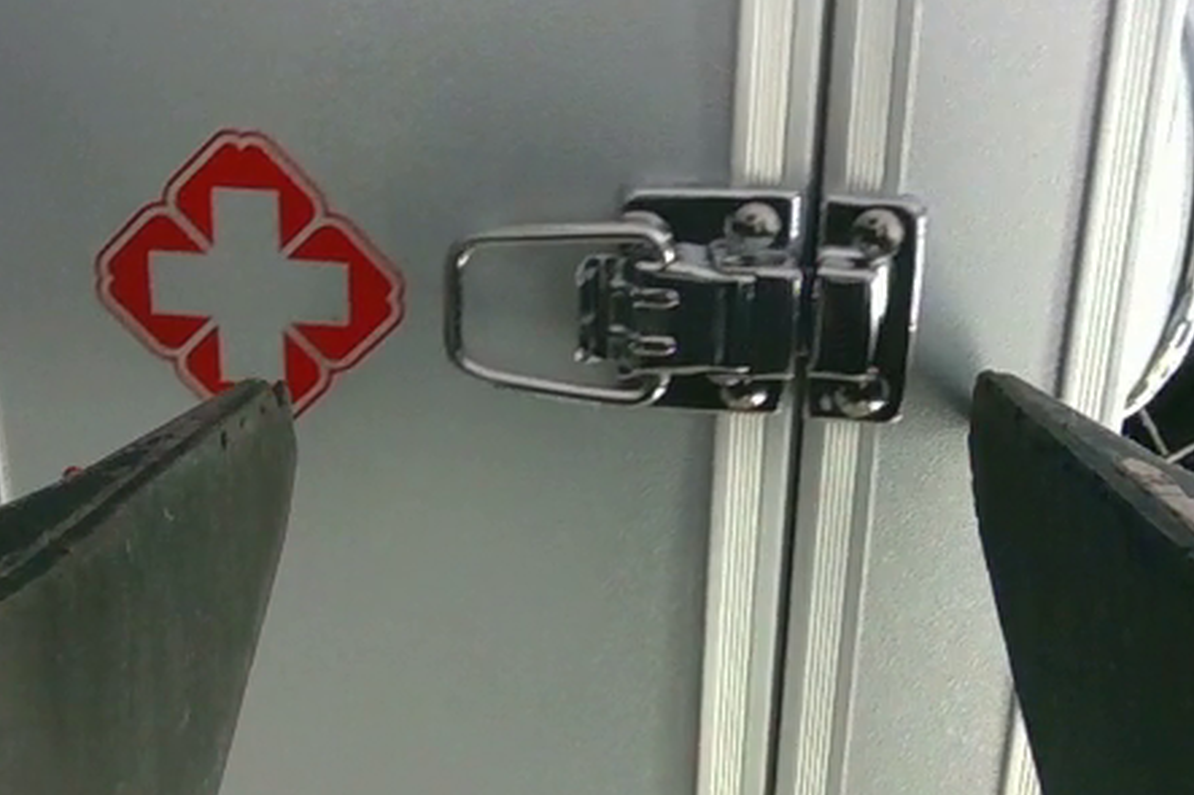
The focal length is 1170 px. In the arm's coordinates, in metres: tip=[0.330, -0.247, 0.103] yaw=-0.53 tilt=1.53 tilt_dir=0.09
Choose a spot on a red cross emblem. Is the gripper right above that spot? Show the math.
Red cross emblem: at (238, 163)
Where the gripper would land: (625, 399)
Error right in the image ≈ 0.003 m
Error up in the image ≈ 0.031 m
Image right, in the arm's axes = (cos(yaw), sin(yaw)) = (cos(-0.53), sin(-0.53)) = (0.863, -0.506)
Image up, in the arm's axes = (-sin(yaw), cos(yaw)) = (0.506, 0.863)
Move = error right × image right + error up × image up = 0.003 × (0.863, -0.506) + 0.031 × (0.506, 0.863) = (0.018, 0.025) m
Goal = tip + move = (0.330, -0.247) + (0.018, 0.025) = (0.348, -0.222) m
Distance to move = √(0.018² + 0.025²) = 0.031 m
Lined up (within 0.02 m)? 0.031 ≥ 0.02, so no
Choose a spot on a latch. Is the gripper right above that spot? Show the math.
Latch: at (720, 305)
Where the gripper would land: (625, 399)
Error right in the image ≈ -0.002 m
Error up in the image ≈ 0.013 m
Image right, in the arm's axes = (cos(yaw), sin(yaw)) = (cos(-0.53), sin(-0.53)) = (0.863, -0.506)
Image up, in the arm's axes = (-sin(yaw), cos(yaw)) = (0.506, 0.863)
Move = error right × image right + error up × image up = -0.002 × (0.863, -0.506) + 0.013 × (0.506, 0.863) = (0.005, 0.012) m
Goal = tip + move = (0.330, -0.247) + (0.005, 0.012) = (0.335, -0.235) m
Distance to move = √(0.005² + 0.012²) = 0.013 m
Lined up (within 0.02 m)? 0.013 < 0.02, so yes
